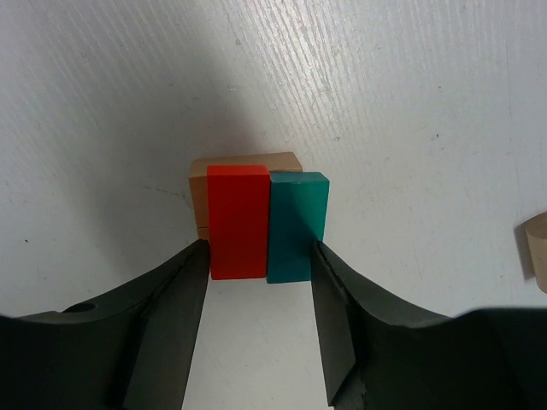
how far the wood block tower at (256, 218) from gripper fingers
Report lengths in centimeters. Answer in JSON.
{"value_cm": 1.5}
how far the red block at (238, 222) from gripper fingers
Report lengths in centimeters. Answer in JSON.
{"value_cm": 1.7}
